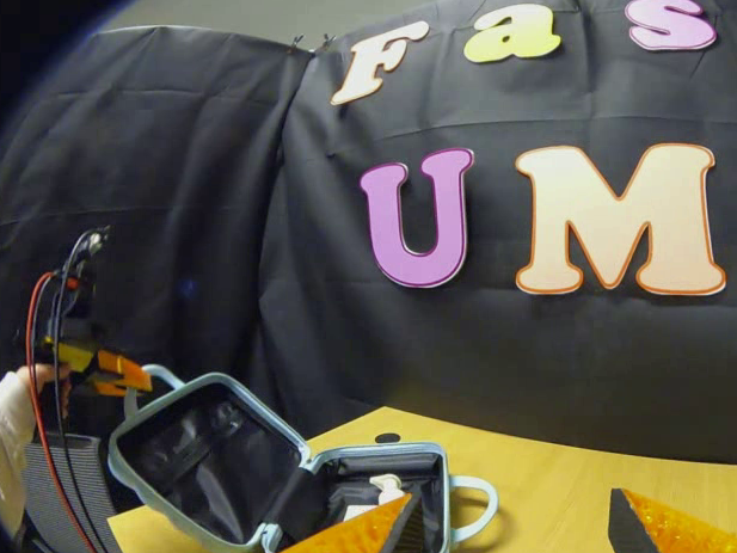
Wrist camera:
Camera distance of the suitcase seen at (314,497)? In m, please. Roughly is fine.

0.48m

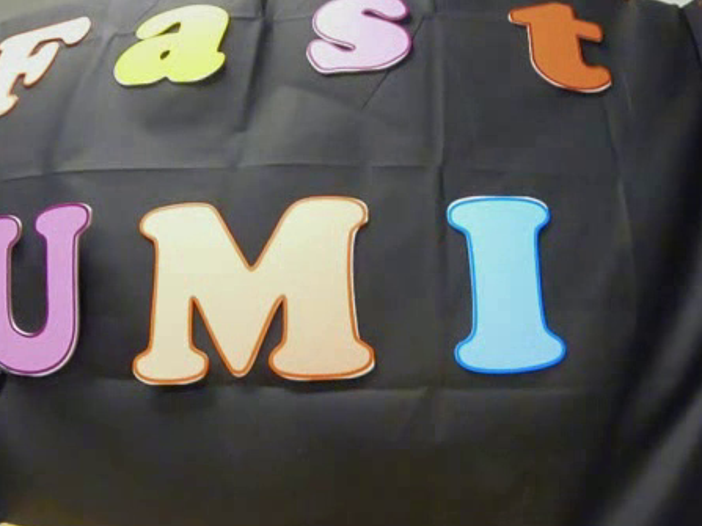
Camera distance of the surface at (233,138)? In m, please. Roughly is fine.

0.89m

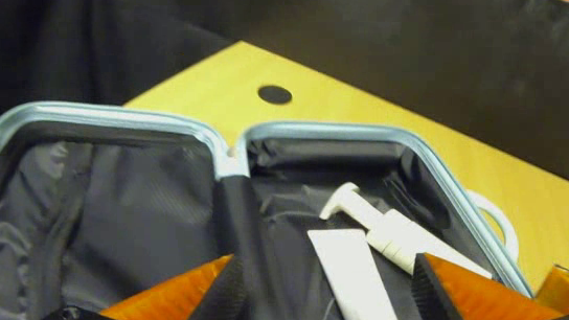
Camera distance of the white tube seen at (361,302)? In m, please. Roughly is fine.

0.24m

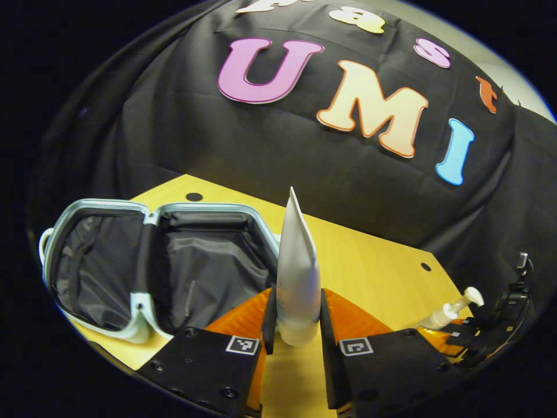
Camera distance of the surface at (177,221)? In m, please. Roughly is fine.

0.35m

